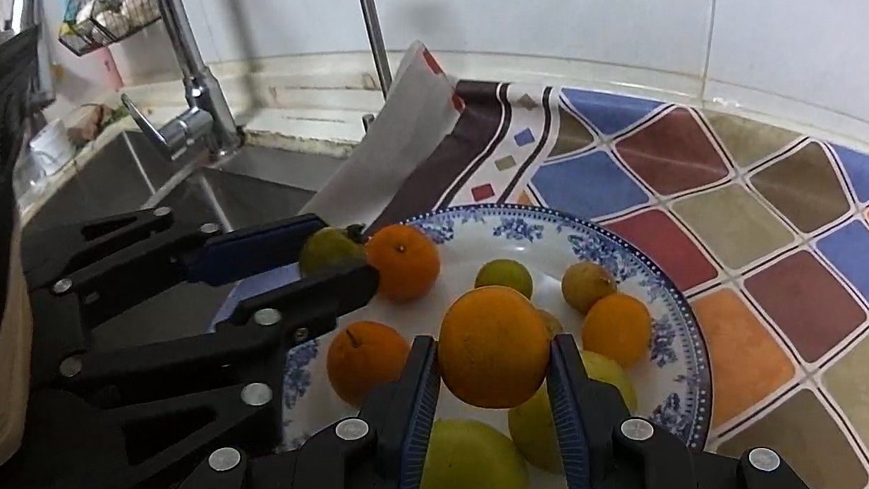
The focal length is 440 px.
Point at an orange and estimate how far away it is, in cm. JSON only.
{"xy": [492, 357], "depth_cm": 10.8}
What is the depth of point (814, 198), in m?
0.263
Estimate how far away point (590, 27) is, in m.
0.303
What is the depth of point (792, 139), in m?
0.260
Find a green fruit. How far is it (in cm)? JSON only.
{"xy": [472, 485], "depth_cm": 12.5}
